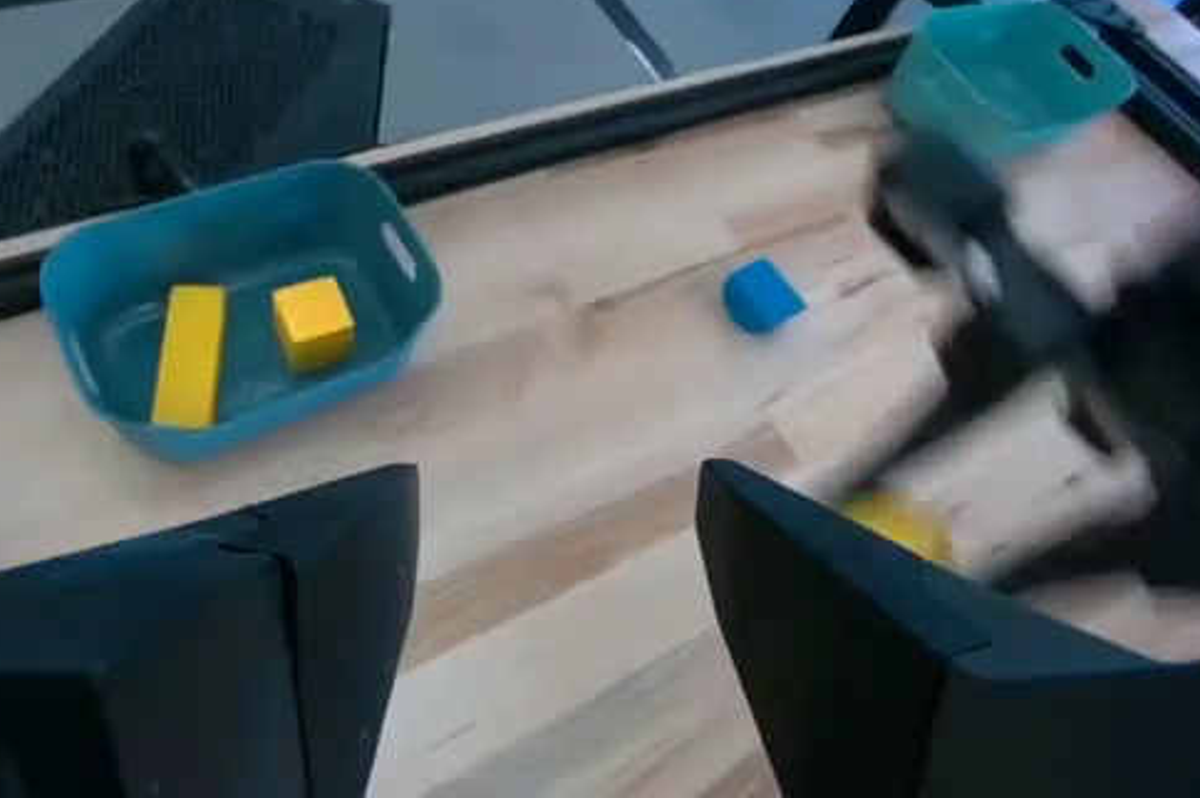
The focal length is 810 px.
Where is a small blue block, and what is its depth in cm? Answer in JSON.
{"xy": [764, 303], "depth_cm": 44.8}
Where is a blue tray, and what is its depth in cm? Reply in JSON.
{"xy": [303, 224], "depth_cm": 40.7}
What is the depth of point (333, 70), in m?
0.89
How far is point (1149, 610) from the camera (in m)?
0.42
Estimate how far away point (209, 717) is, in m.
0.05
